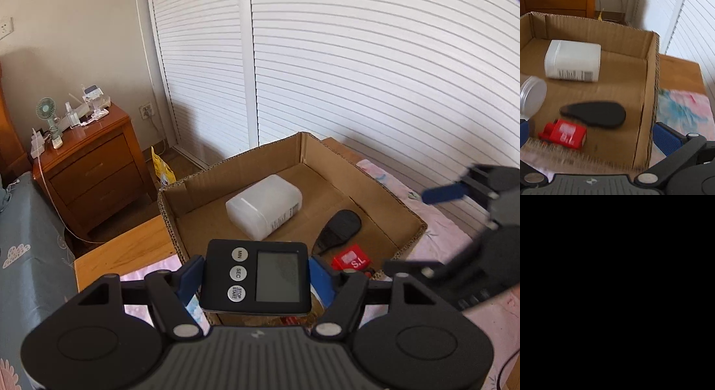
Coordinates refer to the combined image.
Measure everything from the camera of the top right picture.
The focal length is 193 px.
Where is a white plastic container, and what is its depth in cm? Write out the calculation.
Position in the image: (572, 62)
Endpoints: (544, 58), (600, 63)
Apparent size = sqrt((600 - 544)^2 + (63 - 58)^2) = 56 px
True size: about 8.4 cm
Depth = focal length * true size / apparent size = 193 * 8.4 / 56 = 28.9 cm
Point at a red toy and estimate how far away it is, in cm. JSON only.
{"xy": [563, 133], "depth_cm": 21.2}
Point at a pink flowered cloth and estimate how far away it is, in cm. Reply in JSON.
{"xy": [683, 110], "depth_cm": 28.9}
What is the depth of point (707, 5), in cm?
44.9
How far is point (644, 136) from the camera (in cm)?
19.8
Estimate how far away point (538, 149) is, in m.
0.165
